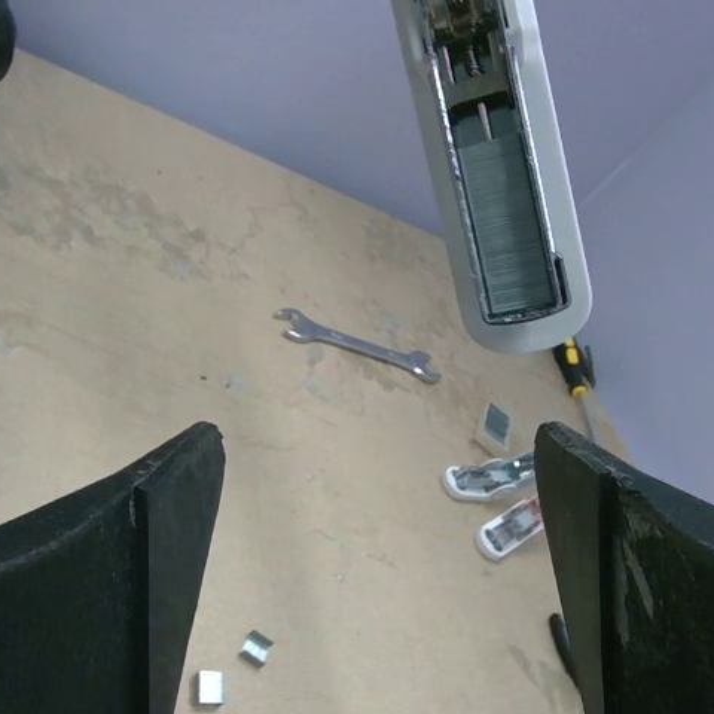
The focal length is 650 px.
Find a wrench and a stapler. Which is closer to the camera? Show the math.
Wrench: pixel (305, 330), depth ≈ 53.3 cm
Stapler: pixel (467, 37), depth ≈ 12.3 cm
Compare the depths: 12.3 < 53.3
Closer: stapler
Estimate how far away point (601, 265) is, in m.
0.90
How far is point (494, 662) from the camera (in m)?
0.43
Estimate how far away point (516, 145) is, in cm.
12.6
